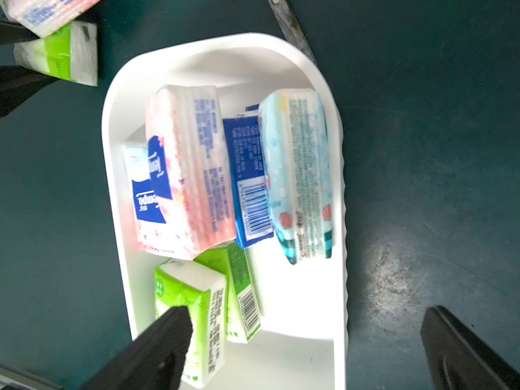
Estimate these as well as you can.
If you slide a card upward over the picture from the bottom, which of the light blue pack located at (291, 112) or the light green pack located at (226, 260) disappears sooner?
Answer: The light green pack.
If the only one of the light green pack located at (226, 260) and the light blue pack located at (291, 112) left unmoved is the one nearest the lens, is the light green pack located at (226, 260) left unmoved?
Answer: No.
